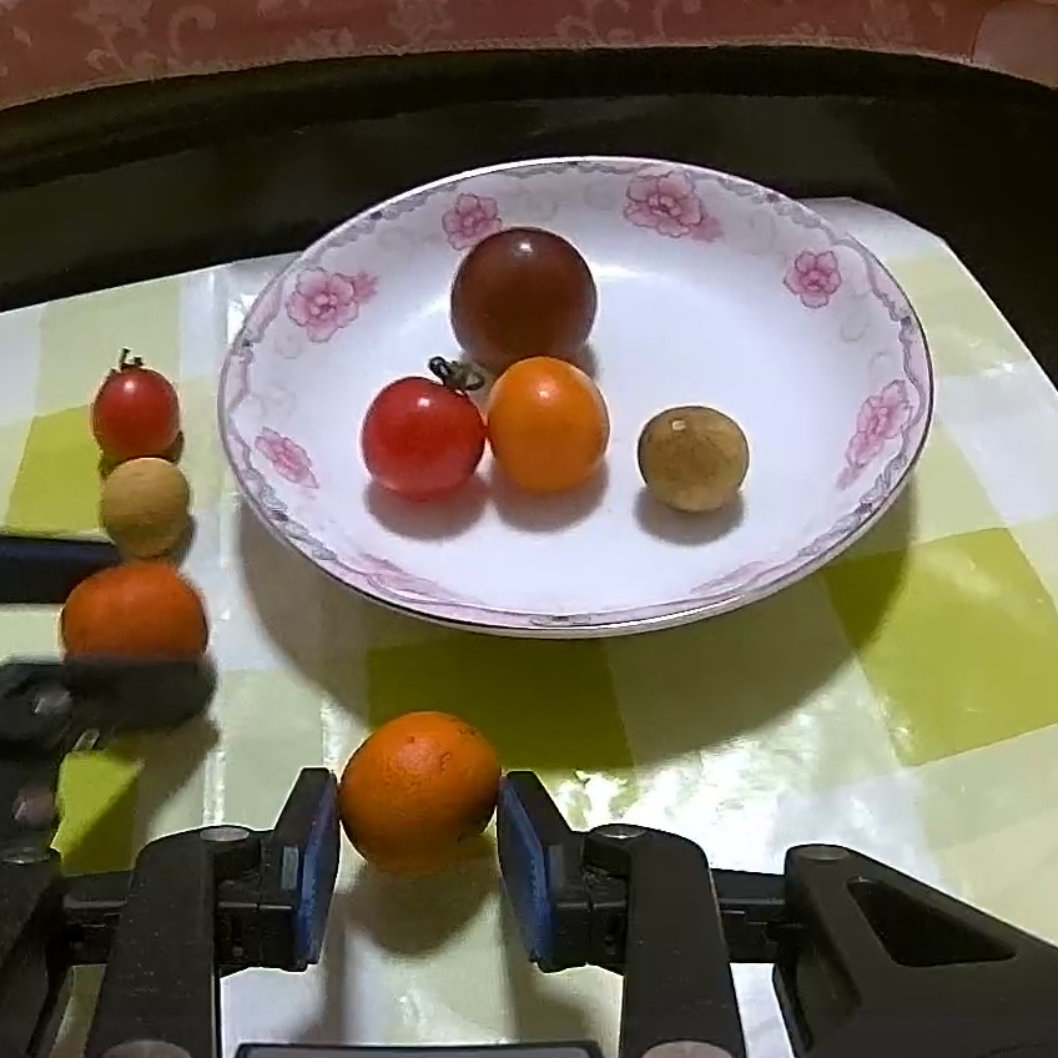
<question>Looking from the camera, on which side of the tan longan at pixel (x=144, y=507) would you find the smaller orange fruit at pixel (x=418, y=790), left or right?</question>
<answer>right</answer>
<question>If the robot turns its camera a little to the right, does the tan longan at pixel (x=144, y=507) move toward the middle of the view?</question>
<answer>no</answer>
<question>If you scatter-plot the objects' pixel coordinates on matplotlib's default y-up axes without inverting them, which of the dark tomato at pixel (x=523, y=297) or the tan longan at pixel (x=144, y=507) is plotted higher?</question>
<answer>the tan longan</answer>
<question>In standard image coordinates, where y grows downward, which of the brown longan at pixel (x=693, y=459) or the dark tomato at pixel (x=523, y=297) has the larger y value?</question>
<answer>the brown longan</answer>
<question>After the smaller orange fruit at pixel (x=418, y=790) and the brown longan at pixel (x=693, y=459) trade places, the brown longan at pixel (x=693, y=459) ends up on which side of where it started in the image, left or right?</question>
<answer>left</answer>
<question>In photo terms, if a rope tied to the plate at pixel (x=855, y=513) is pulled rightwards, does the plate at pixel (x=855, y=513) move away from the centre or toward the centre?</question>
<answer>away from the centre</answer>
